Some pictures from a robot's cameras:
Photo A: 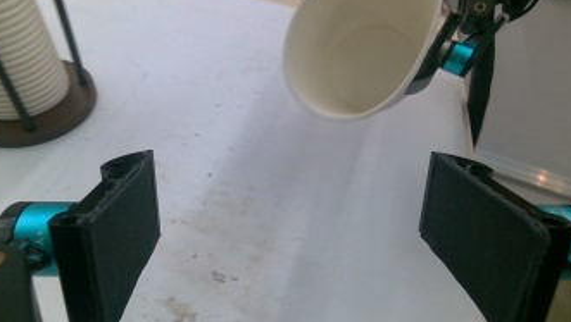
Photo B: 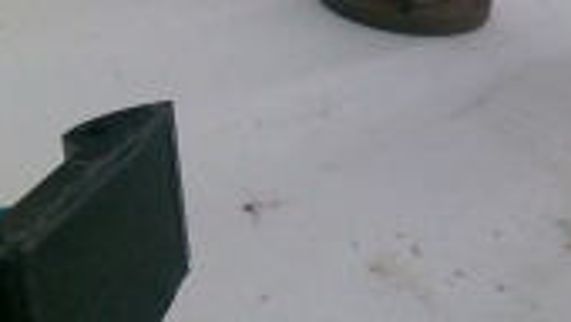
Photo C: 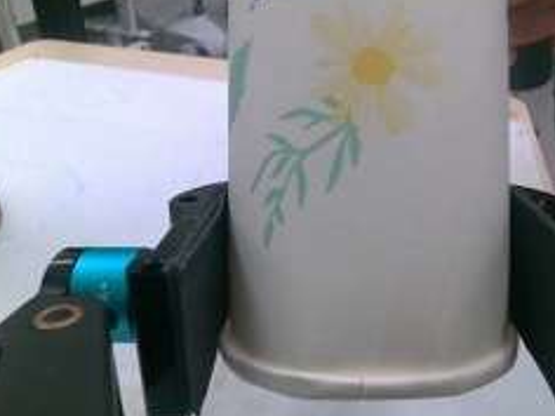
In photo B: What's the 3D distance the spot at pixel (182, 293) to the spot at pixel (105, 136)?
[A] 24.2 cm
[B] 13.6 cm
B
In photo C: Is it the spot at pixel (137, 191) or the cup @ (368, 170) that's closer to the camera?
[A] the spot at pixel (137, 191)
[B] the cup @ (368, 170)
B
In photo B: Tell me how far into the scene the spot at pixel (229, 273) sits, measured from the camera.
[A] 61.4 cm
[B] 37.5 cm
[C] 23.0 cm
C
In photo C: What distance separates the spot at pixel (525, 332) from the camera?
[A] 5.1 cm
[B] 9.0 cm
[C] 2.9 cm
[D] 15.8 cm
B
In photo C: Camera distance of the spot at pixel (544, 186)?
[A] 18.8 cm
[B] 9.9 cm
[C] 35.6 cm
C
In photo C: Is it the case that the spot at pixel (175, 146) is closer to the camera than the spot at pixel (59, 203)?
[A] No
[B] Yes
A
